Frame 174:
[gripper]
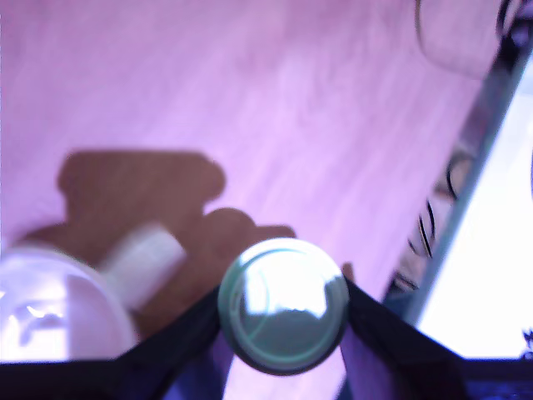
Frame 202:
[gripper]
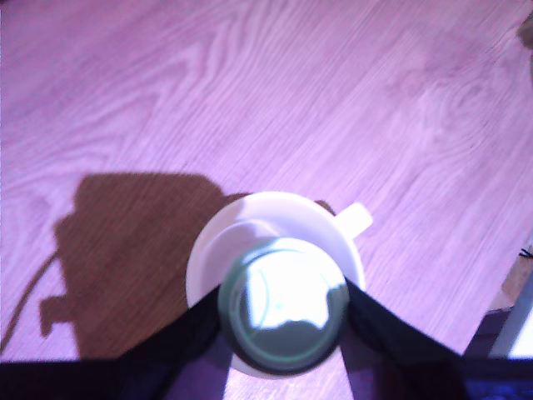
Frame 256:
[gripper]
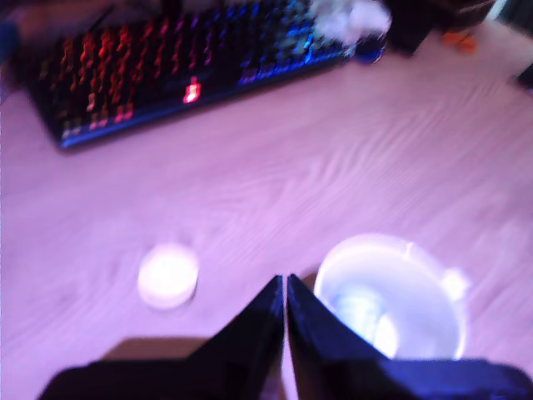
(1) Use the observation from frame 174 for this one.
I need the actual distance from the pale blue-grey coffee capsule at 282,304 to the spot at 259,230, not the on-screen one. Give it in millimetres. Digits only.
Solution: 131
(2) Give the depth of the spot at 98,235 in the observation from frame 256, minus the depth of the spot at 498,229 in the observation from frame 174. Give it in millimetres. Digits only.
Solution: 45
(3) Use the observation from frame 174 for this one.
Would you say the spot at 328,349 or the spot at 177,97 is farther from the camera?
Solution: spot at 177,97
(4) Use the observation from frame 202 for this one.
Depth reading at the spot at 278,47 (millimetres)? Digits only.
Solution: 301
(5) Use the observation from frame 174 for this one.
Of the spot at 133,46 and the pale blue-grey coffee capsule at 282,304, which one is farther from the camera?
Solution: spot at 133,46
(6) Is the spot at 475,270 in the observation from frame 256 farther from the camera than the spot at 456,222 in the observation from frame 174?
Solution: yes
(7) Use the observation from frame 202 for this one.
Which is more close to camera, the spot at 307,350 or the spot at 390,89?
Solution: spot at 307,350
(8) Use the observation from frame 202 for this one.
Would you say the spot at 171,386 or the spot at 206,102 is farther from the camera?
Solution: spot at 206,102
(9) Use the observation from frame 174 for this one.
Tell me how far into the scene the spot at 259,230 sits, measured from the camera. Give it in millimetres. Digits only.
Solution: 227
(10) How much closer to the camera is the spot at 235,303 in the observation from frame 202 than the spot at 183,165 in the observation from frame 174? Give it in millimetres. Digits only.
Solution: 133
